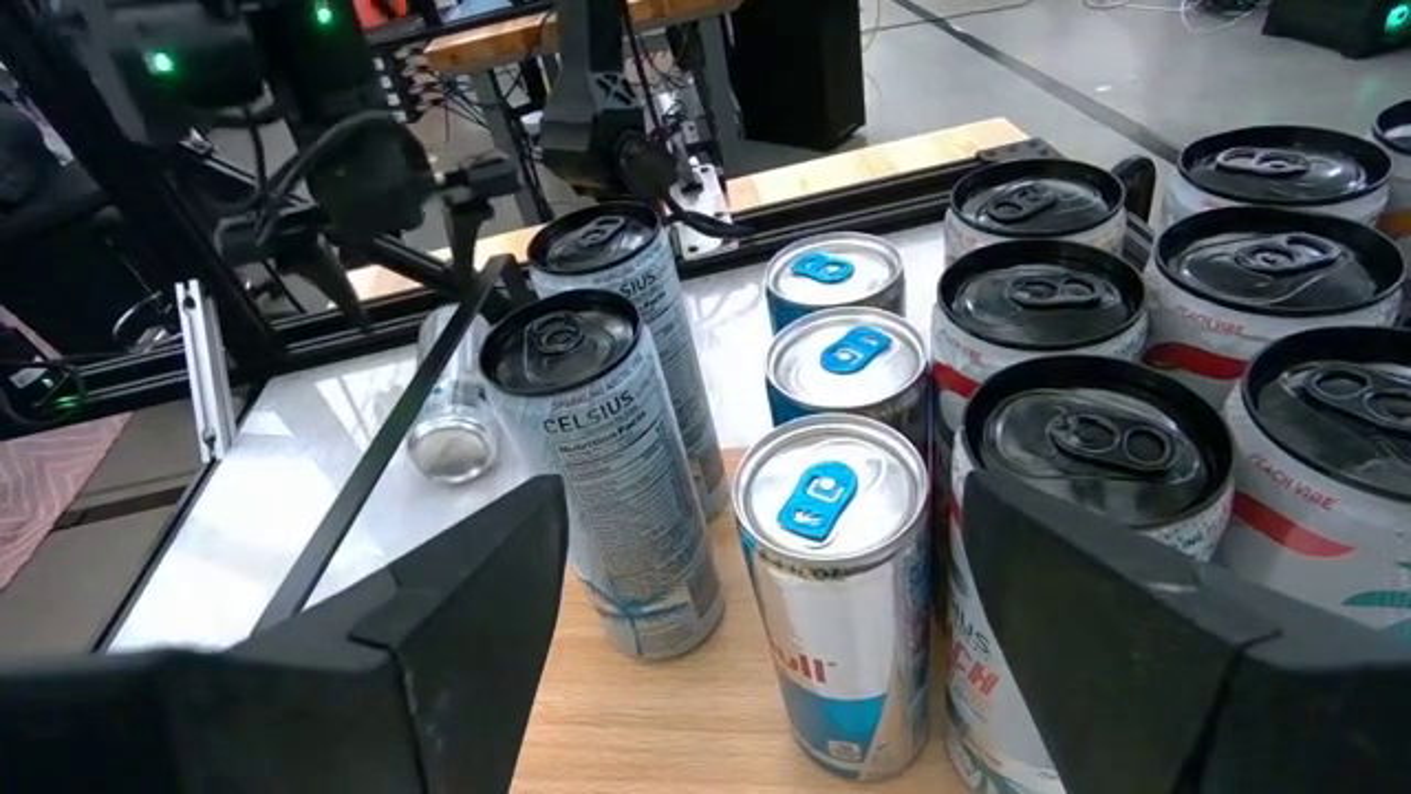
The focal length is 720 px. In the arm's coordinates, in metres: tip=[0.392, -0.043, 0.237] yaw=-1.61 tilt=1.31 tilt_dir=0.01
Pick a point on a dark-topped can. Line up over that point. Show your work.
Dark-topped can: pixel (1262, 274)
Going straight down, the gripper lands at: (810, 694)
Error right in the image ~ 0.135 m
Error up in the image ~ 0.095 m
Image right, in the arm's axes = (cos(yaw), sin(yaw)) = (cos(-1.61), sin(-1.61)) = (-0.039, -0.999)
Image up, in the arm's axes = (-sin(yaw), cos(yaw)) = (0.999, -0.039)
Move = error right * image right + error up * image up = 0.135 * (-0.039, -0.999) + 0.095 * (0.999, -0.039) = (0.090, -0.139) m
New position = tip + move = (0.392, -0.043) + (0.090, -0.139) = (0.482, -0.182) m
Distance to move = sqrt(0.090**2 + (-0.139)**2) = 0.166 m
Lined up already (within 0.02 m)? 0.166 >= 0.02, so no
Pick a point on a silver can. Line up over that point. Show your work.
Silver can: pixel (830, 484)
Going straight down, the gripper lands at: (810, 694)
Error right in the image ~ 0.012 m
Error up in the image ~ 0.067 m
Image right, in the arm's axes = (cos(yaw), sin(yaw)) = (cos(-1.61), sin(-1.61)) = (-0.039, -0.999)
Image up, in the arm's axes = (-sin(yaw), cos(yaw)) = (0.999, -0.039)
Move = error right * image right + error up * image up = 0.012 * (-0.039, -0.999) + 0.067 * (0.999, -0.039) = (0.066, -0.015) m
New position = tip + move = (0.392, -0.043) + (0.066, -0.015) = (0.458, -0.058) m
Distance to move = sqrt(0.066**2 + (-0.015)**2) = 0.068 m
Lined up already (within 0.02 m)? 0.068 >= 0.02, so no
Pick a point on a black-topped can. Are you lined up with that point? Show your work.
Black-topped can: pixel (1026, 199)
Going straight down, the gripper lands at: (810, 694)
Error right in the image ~ 0.099 m
Error up in the image ~ 0.169 m
Image right, in the arm's axes = (cos(yaw), sin(yaw)) = (cos(-1.61), sin(-1.61)) = (-0.039, -0.999)
Image up, in the arm's axes = (-sin(yaw), cos(yaw)) = (0.999, -0.039)
Move = error right * image right + error up * image up = 0.099 * (-0.039, -0.999) + 0.169 * (0.999, -0.039) = (0.165, -0.105) m
New position = tip + move = (0.392, -0.043) + (0.165, -0.105) = (0.557, -0.148) m
Distance to move = sqrt(0.165**2 + (-0.105)**2) = 0.196 m
Lined up (within 0.02 m)? 0.196 >= 0.02, so no
